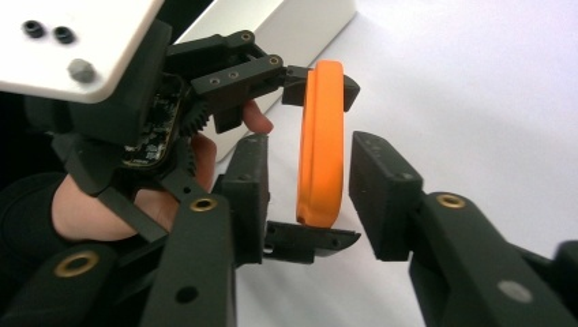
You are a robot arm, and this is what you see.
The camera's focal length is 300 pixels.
Kindly provide the distance between the case at (321, 136) and the spot at pixel (297, 157). No need to be exact.
21 cm
Kindly provide the distance between the spot at pixel (52, 83) and the spot at pixel (306, 175). No need to be exact.
8 cm
Kindly provide the distance between the spot at pixel (273, 117) and the spot at pixel (521, 72). No need to be exact.
24 cm
Kindly provide the distance between the spot at pixel (286, 217) and the spot at pixel (411, 190). No need to be exact.
23 cm
Please report the distance between the lens and the case at (321, 136). No need to be exact.
11 cm
Guess how far the spot at pixel (411, 190) is from the lens. No need to be exact.
8 cm
How far into the scene is the spot at pixel (521, 72), counting from the camera? No need to be exact.
26 cm
Okay, the spot at pixel (52, 83) versus the spot at pixel (297, 157): which one's closer to the camera?
the spot at pixel (52, 83)
